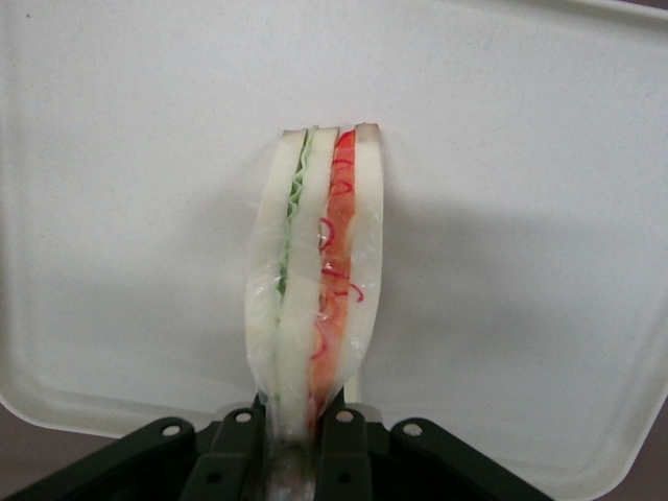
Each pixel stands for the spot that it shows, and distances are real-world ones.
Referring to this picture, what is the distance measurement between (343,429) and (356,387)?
0.131 meters

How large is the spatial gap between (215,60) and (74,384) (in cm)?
20.4

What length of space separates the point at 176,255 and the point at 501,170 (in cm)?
17.3

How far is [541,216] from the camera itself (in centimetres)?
20.7

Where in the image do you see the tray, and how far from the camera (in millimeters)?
(543, 209), 206 millimeters

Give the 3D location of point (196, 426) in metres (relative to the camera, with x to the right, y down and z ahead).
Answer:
(-0.087, 0.105, 0.249)

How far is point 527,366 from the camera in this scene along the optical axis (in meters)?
0.234

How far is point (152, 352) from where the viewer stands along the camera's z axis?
235mm

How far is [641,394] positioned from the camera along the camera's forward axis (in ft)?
0.778

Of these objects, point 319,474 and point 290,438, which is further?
point 290,438

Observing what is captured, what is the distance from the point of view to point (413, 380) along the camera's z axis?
237 millimetres

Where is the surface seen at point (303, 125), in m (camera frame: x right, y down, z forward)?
(-0.016, -0.063, 0.195)

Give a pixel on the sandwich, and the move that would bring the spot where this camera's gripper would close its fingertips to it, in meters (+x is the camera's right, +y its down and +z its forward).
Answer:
(315, 276), offset (0.005, -0.046, -0.029)

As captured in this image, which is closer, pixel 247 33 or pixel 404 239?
pixel 247 33

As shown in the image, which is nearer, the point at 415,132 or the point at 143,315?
the point at 415,132

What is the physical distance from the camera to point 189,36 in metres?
0.184

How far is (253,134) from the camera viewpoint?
0.197 metres

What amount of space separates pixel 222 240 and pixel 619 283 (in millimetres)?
214

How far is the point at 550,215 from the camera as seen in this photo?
0.678ft
